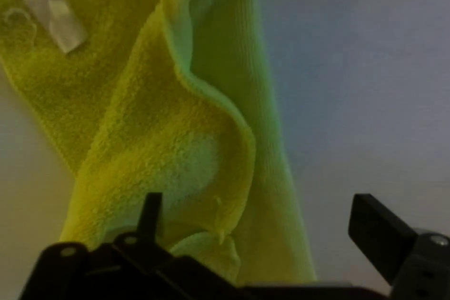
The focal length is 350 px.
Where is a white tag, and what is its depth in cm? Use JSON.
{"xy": [55, 18], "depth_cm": 19.3}
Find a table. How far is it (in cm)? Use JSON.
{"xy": [362, 78], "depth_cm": 22.3}
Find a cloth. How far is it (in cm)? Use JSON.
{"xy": [171, 140], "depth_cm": 20.3}
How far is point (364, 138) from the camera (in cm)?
24.1
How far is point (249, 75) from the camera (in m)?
0.20
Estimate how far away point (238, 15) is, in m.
0.19
